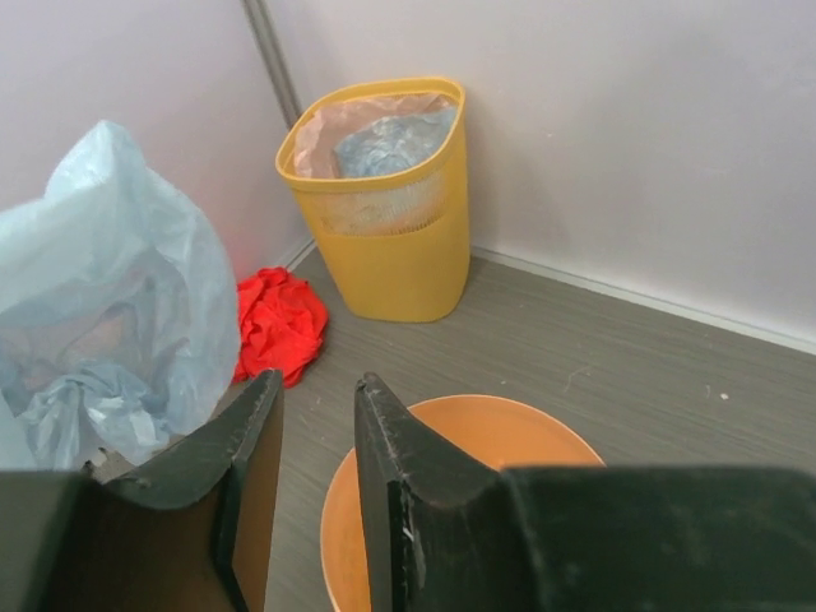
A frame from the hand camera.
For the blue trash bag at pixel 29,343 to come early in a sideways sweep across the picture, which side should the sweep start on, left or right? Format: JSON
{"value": "left"}

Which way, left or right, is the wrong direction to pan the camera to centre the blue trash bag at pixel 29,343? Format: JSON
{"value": "right"}

